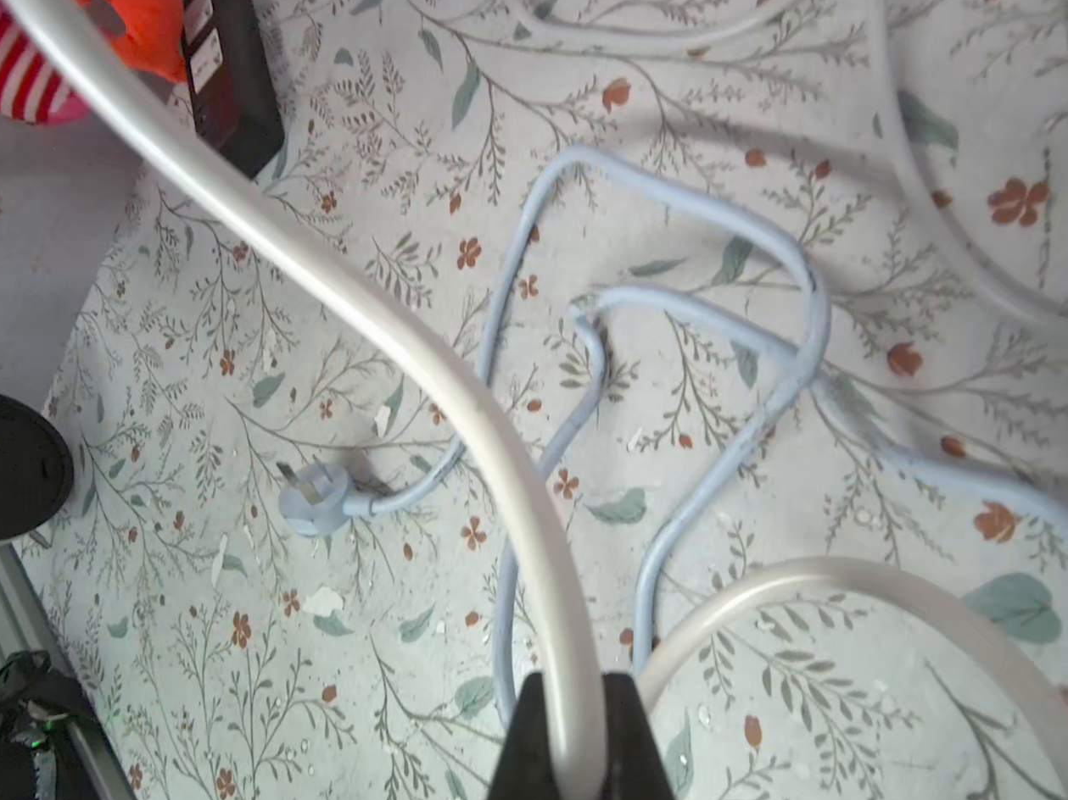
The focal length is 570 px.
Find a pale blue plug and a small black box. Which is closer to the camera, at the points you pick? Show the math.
Pale blue plug: at (313, 505), depth ≈ 29.1 cm
Small black box: at (229, 72), depth ≈ 39.2 cm
Depths: 29.1 < 39.2
Answer: pale blue plug
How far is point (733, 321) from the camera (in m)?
0.23
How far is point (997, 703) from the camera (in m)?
0.17
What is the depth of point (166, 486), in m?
0.40
